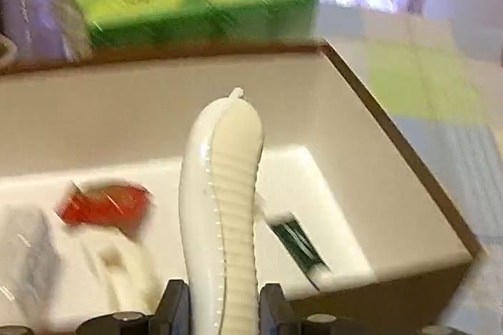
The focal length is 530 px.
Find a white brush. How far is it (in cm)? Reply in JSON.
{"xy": [223, 209], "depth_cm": 14.9}
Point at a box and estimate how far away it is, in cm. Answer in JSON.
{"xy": [397, 152], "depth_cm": 35.6}
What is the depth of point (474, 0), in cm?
121.3
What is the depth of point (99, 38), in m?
0.50
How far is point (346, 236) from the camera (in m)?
0.44
